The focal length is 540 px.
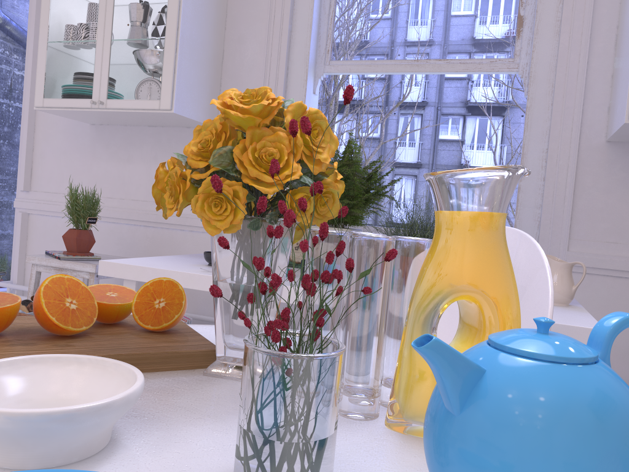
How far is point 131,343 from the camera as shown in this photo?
2.20ft

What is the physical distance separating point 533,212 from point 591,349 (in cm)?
214

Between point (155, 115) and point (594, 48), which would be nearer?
point (594, 48)

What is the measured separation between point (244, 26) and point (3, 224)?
2561mm

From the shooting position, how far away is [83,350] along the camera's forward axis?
62 cm

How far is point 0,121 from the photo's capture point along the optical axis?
4.00 meters

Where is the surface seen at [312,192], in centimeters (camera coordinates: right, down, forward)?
(0, -4, 45)

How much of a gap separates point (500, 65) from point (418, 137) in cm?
334

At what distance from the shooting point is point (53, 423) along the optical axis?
1.22 feet

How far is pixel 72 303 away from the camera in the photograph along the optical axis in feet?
2.23

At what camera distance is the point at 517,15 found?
2458mm

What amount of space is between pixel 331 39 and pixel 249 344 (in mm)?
2598

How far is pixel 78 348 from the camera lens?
2.06 ft

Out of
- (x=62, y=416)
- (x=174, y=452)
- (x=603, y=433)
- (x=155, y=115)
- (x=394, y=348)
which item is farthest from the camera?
(x=155, y=115)

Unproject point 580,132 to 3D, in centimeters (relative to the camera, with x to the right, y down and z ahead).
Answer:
(109, -43, 224)

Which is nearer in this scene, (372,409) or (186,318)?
(372,409)

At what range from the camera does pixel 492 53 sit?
2496mm

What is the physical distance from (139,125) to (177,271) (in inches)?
60.8

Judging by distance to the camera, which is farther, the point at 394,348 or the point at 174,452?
the point at 394,348

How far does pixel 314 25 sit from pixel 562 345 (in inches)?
103

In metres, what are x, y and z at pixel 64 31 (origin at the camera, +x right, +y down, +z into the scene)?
(-1.21, -0.99, 2.64)

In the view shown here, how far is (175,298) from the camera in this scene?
29.3 inches

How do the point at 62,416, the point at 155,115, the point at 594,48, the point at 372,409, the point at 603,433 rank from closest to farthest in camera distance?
the point at 603,433 < the point at 62,416 < the point at 372,409 < the point at 594,48 < the point at 155,115
